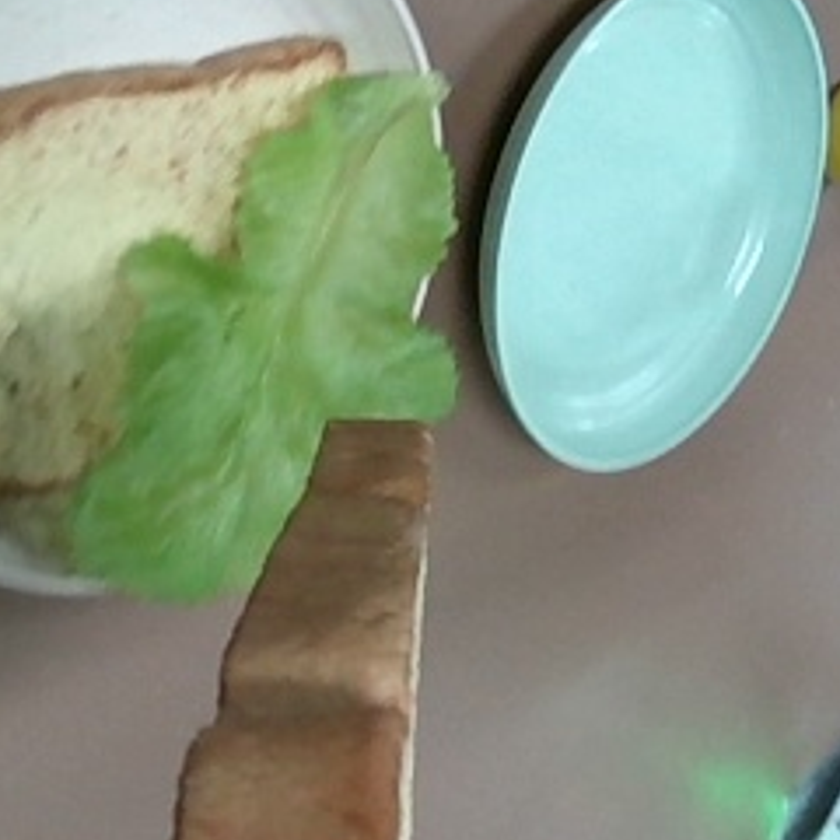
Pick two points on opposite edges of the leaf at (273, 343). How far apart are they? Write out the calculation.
True span ≈ 15.5 cm
Opposite edges: (71, 524), (453, 184)
Span in pixels = sqrt((453 - 71)^2 + (524 - 184)^2) = 511 px
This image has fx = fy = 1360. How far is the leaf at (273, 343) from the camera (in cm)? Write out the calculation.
Distance from the camera = focal length * true span / span in pixels = 1360 * 15.5 / 511 = 41.3 cm
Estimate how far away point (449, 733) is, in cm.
59.8
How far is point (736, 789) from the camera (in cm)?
84.4
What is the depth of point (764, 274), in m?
0.60
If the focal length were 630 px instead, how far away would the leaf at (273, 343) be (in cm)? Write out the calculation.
Distance from the camera = focal length * true span / span in pixels = 630 * 15.5 / 511 = 19.1 cm
